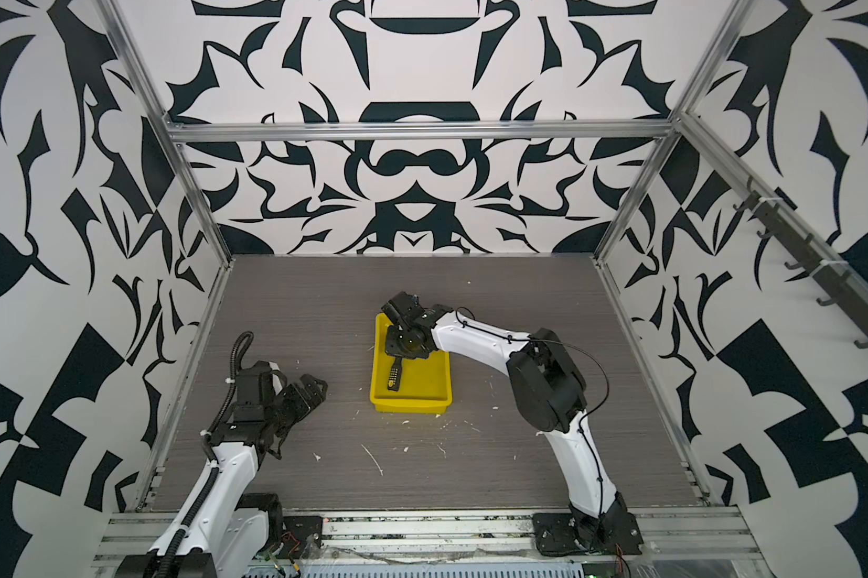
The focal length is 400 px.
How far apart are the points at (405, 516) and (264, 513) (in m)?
0.281
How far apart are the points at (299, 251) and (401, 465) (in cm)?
73.4
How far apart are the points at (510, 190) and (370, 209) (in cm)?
40.1
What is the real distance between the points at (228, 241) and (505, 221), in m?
0.848
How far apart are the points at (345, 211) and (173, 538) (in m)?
0.891
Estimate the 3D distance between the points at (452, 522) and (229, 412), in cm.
47.5
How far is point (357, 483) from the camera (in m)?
0.823
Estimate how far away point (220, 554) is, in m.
0.526
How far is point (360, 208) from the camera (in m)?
1.152
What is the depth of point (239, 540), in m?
0.565
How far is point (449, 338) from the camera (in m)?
0.694
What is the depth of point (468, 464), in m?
0.846
